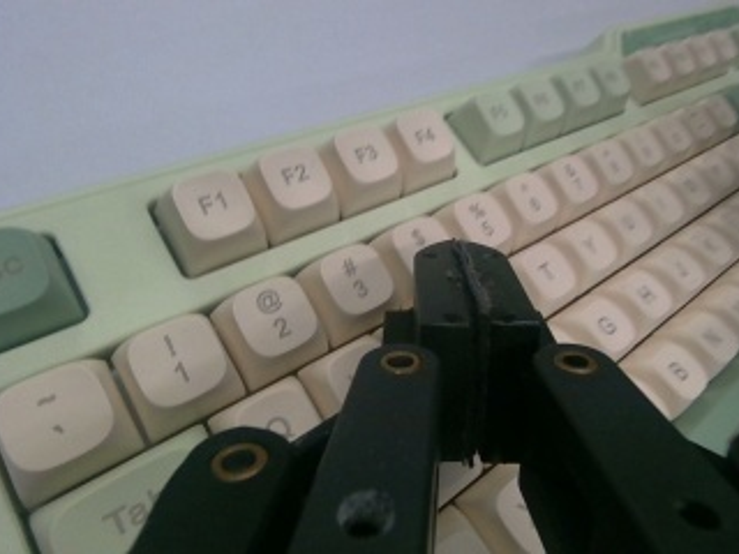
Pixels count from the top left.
A string stretched from the spot at x=68, y=342 to the keyboard seen at x=262, y=218 would measure 4.3 centimetres.
Looking through the camera, the keyboard seen at x=262, y=218 is about 11.0 centimetres away.
The range from the camera to the spot at x=98, y=504 is 7.7 centimetres.
From the lens, the spot at x=359, y=379 is about 6.7 centimetres away.
Out of the spot at x=645, y=365 and the spot at x=51, y=273, closest to the camera is the spot at x=51, y=273.
